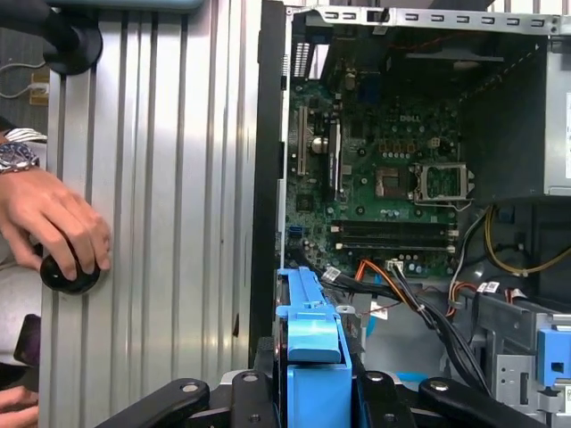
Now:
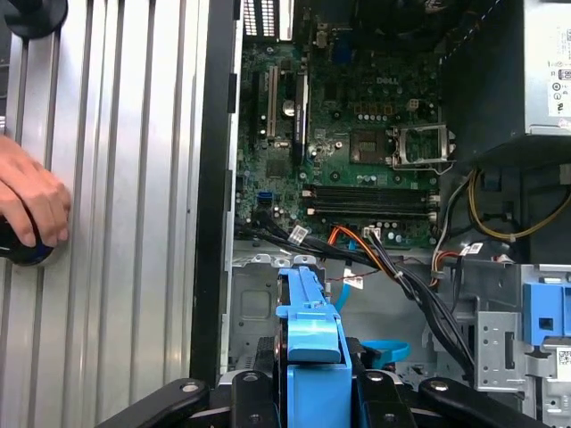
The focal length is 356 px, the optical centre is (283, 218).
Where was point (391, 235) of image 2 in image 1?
[412, 267]
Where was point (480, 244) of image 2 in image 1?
[496, 283]
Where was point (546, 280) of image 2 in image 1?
[558, 327]
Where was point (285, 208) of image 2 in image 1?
[314, 240]
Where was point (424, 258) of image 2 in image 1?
[441, 286]
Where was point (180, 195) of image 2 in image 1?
[214, 226]
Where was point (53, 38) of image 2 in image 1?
[90, 75]
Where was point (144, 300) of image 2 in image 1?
[182, 324]
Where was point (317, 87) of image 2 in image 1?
[344, 125]
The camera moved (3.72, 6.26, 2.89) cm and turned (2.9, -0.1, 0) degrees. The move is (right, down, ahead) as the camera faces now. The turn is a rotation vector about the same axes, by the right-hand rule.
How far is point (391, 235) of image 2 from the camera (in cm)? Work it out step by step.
Same point in image 1: (412, 267)
Lens distortion: small
Corrected for the turn = (412, 267) rotated by (-2.9, 0.1, 0) degrees = (414, 286)
Shift in y = 286 - 235 = 51 px
Pixels from centre = 286 - 218 = 68 px
Depth = (focal length * move down - pixels from centre * move ahead) / shift = (356 * 6.26 - 68 * 2.89) / 51 = (2228.56 - 196.52) / 51 = 2032.04 / 51 = 39.8 cm
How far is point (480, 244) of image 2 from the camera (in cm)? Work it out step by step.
Same point in image 1: (496, 283)
Lens distortion: small
Corrected for the turn = (496, 283) rotated by (-2.9, 0.1, 0) degrees = (499, 302)
Shift in y = 302 - 244 = 58 px
Pixels from centre = 302 - 218 = 84 px
Depth = (focal length * move down - pixels from centre * move ahead) / shift = (356 * 6.26 - 84 * 2.89) / 58 = (2228.56 - 242.76) / 58 = 1985.8 / 58 = 34.2 cm
